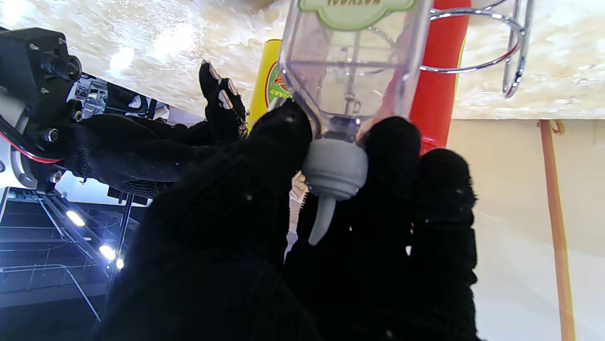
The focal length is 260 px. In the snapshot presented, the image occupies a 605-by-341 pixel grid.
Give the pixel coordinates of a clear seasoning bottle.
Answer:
(351, 62)

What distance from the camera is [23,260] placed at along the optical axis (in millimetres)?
2838

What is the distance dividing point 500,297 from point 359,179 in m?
0.387

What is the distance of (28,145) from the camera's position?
0.557 ft

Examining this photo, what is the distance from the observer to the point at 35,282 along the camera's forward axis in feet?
9.102

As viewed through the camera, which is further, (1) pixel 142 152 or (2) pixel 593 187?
(2) pixel 593 187

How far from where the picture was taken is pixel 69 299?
2.859 meters

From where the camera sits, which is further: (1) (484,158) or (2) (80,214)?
(2) (80,214)

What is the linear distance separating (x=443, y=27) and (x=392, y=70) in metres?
0.102

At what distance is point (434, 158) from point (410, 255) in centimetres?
4.1

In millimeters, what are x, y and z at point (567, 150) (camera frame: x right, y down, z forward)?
(363, -32, 344)

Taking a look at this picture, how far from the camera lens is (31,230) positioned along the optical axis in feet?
10.134

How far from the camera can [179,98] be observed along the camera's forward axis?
667 millimetres

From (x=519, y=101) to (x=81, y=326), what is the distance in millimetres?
3944

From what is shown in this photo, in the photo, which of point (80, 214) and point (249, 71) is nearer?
point (249, 71)

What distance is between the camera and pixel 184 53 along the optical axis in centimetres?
39.8

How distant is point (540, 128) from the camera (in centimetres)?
35.8

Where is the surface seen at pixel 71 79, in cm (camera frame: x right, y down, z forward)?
(-16.0, -6.6, 17.8)
